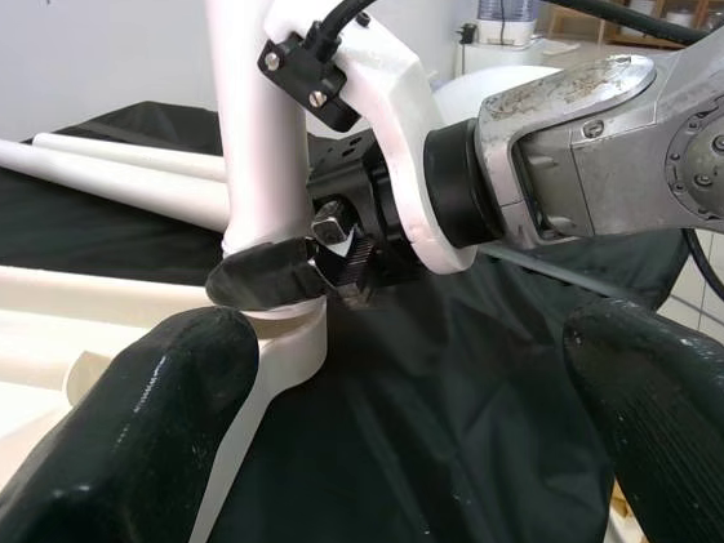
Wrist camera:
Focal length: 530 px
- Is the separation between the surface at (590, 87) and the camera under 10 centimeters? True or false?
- False
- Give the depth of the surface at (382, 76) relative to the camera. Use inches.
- 6.6 inches
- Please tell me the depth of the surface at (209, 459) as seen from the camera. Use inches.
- 3.2 inches
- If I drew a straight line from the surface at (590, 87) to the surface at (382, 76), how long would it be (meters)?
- 0.065 meters
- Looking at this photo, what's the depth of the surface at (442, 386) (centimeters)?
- 24.4 centimeters
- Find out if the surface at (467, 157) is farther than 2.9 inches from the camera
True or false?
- True
